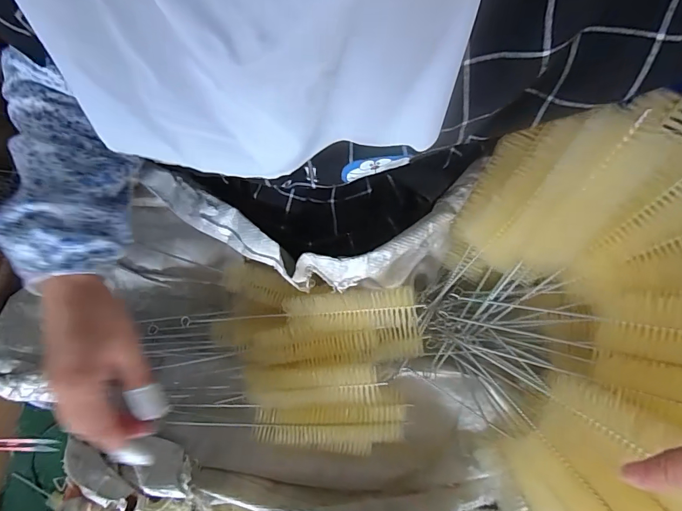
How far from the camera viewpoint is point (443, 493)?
0.377m

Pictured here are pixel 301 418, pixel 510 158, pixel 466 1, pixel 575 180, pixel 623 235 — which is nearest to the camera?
pixel 466 1

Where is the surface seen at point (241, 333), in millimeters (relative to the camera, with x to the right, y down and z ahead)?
(-100, 77, 389)

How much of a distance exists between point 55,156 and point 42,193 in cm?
3.2

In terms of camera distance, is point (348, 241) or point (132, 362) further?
point (348, 241)

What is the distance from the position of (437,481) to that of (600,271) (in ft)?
0.777

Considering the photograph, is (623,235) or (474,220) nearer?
(623,235)

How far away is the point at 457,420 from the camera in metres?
0.413

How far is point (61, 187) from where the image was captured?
27.1 cm

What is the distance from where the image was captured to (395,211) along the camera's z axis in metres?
0.368

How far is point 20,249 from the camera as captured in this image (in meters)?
0.258

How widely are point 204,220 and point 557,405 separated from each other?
12.77 inches

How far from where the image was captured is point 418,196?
1.227 ft

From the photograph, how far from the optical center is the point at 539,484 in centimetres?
31.0

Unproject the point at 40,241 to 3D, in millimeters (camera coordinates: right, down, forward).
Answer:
(-203, -9, 257)

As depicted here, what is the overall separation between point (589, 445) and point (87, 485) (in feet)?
1.318

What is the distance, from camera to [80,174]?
0.283 metres

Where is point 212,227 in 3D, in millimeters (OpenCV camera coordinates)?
(-123, -26, 375)

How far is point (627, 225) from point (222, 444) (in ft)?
1.257

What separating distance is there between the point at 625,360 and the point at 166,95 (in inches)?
13.67

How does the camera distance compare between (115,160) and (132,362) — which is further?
(115,160)

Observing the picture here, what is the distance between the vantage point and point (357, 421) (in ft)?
1.203

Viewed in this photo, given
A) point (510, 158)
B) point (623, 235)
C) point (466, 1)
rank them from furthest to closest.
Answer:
point (510, 158)
point (623, 235)
point (466, 1)
